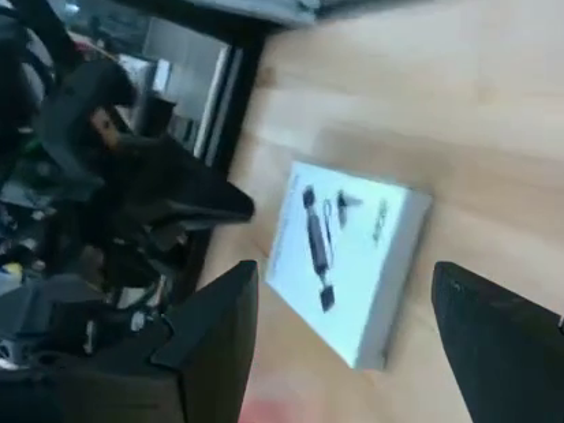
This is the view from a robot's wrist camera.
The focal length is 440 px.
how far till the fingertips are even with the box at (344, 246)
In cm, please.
9.5
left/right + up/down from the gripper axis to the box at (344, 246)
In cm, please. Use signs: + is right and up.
0.8, -3.6
